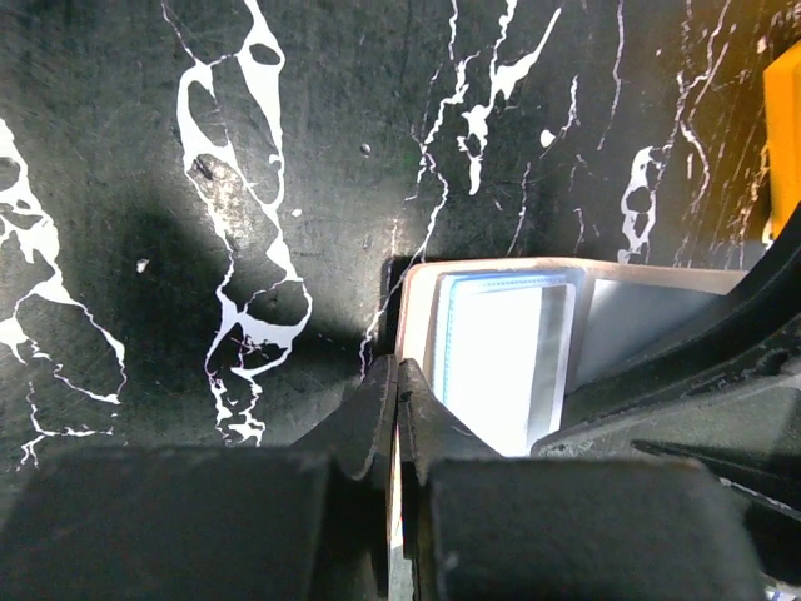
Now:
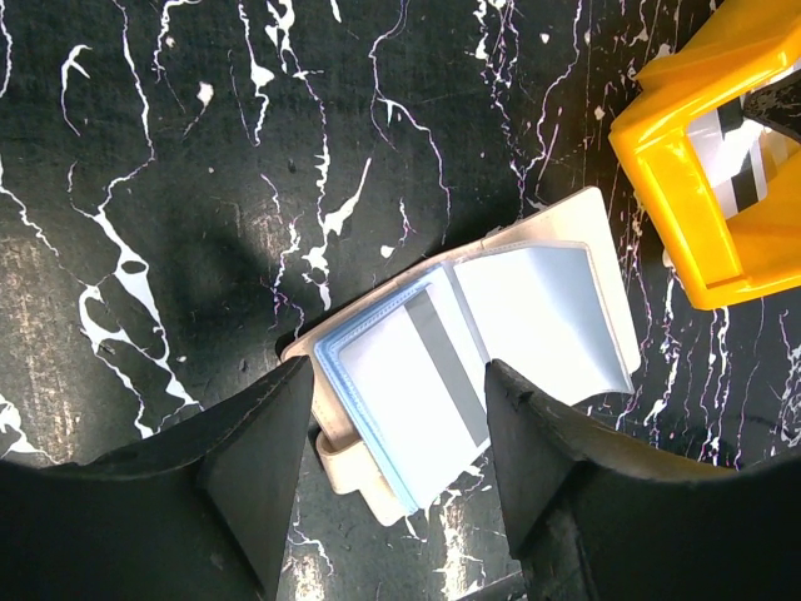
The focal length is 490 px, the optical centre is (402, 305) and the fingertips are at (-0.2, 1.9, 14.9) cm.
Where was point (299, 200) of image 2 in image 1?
[478, 35]
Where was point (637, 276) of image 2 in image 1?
[740, 245]
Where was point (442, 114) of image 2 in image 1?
out of view
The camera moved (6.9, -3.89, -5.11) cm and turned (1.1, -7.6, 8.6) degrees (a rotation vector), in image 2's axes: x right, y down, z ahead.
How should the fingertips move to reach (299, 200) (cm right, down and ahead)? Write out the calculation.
In image 1: (478, 35)
Lens distortion: small
Corrected for the turn = (478, 35) rotated by (-1.1, 7.6, -8.6) degrees = (503, 27)
Shift in x = 503 - 299 = 204 px
Pixels from centre = 503 - 402 = 101 px
Depth = (focal length · move right - pixels from centre · move ahead) / shift = (490 · 6.9 - 101 · (-5.11)) / 204 = (3381 - (-516.11)) / 204 = 3897.11 / 204 = 19.1 cm
Right of the camera = (x - centre x) · depth / focal length = (299 - 402) · 19.1 / 490 = -4.0 cm
Down from the camera = (y - centre y) · depth / focal length = (200 - 305) · 19.1 / 490 = -4.1 cm
From the fingertips = (right, down, depth) - fingertips = (-4.0, -4.1, 19.1) - (-0.2, 1.9, 14.9) = (-3.8, -6.0, 4.2) cm
Between the fingers? no
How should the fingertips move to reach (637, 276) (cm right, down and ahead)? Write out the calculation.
In image 1: (740, 245)
Lens distortion: small
Corrected for the turn = (740, 245) rotated by (-1.1, 7.6, -8.6) degrees = (830, 188)
Shift in x = 830 - 637 = 193 px
Pixels from centre = 830 - 402 = 428 px
Depth = (focal length · move right - pixels from centre · move ahead) / shift = (490 · 6.9 - 428 · (-5.11)) / 193 = (3381 - (-2187.08)) / 193 = 5568.08 / 193 = 28.9 cm
Right of the camera = (x - centre x) · depth / focal length = (637 - 402) · 28.9 / 490 = 13.9 cm
Down from the camera = (y - centre y) · depth / focal length = (276 - 305) · 28.9 / 490 = -1.7 cm
From the fingertips = (right, down, depth) - fingertips = (13.9, -1.7, 28.9) - (-0.2, 1.9, 14.9) = (14.1, -3.6, 14.0) cm
Between the fingers? no
